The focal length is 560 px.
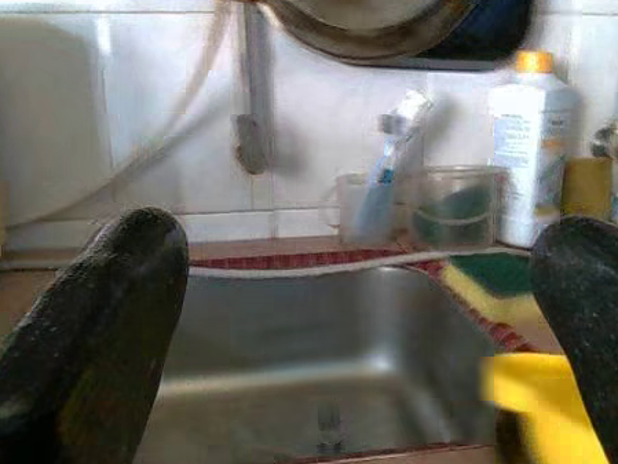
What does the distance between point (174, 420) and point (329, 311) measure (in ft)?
0.67

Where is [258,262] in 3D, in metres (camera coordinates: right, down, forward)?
(-0.057, 0.032, 0.632)

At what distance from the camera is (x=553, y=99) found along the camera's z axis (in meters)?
0.59

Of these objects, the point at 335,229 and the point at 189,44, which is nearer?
the point at 189,44

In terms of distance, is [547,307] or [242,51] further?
[242,51]

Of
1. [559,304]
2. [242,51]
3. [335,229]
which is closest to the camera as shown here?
[559,304]

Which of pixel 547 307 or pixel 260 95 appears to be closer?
pixel 547 307

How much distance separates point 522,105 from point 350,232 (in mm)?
240

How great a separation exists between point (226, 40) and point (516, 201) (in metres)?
0.38

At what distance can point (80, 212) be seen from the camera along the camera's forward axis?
660 mm

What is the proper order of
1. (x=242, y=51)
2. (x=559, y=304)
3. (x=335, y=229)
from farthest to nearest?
(x=335, y=229), (x=242, y=51), (x=559, y=304)

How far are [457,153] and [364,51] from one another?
189 millimetres

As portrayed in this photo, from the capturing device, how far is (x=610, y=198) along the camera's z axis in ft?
2.33

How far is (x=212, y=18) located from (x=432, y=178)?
1.003 ft

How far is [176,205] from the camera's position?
0.67 meters

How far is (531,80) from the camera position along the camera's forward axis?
60.1cm

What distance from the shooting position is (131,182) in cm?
65.9

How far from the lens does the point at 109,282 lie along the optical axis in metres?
0.07

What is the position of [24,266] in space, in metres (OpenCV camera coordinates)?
(-0.304, 0.036, 0.603)

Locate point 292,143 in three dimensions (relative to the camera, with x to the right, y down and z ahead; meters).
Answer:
(-0.020, -0.108, 0.668)

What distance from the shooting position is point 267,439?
1.917 feet

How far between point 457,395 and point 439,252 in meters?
0.15

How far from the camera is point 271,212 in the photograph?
69.2cm
